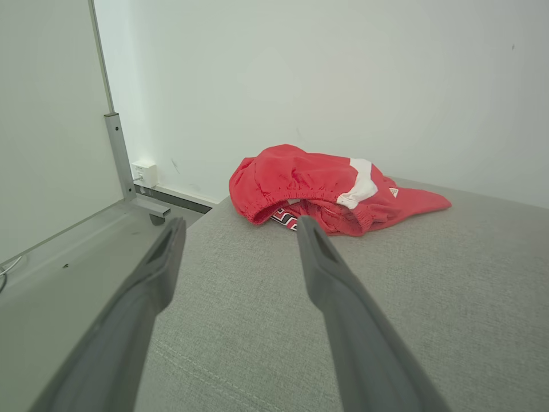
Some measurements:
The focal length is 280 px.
### Quick one: depth of the gathered waistband seen at [306, 189]?
A. 23.9 cm
B. 15.9 cm
C. 35.9 cm
C

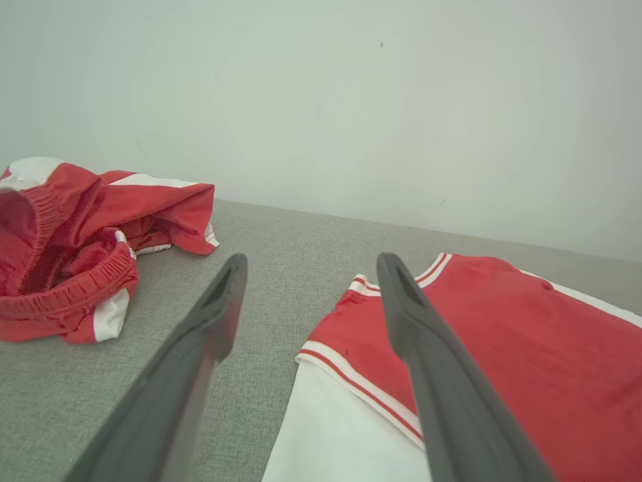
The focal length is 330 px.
### Quick one: depth of the red garment seen at [548, 362]?
A. 23.0 cm
B. 10.5 cm
C. 110.5 cm
D. 50.4 cm
A

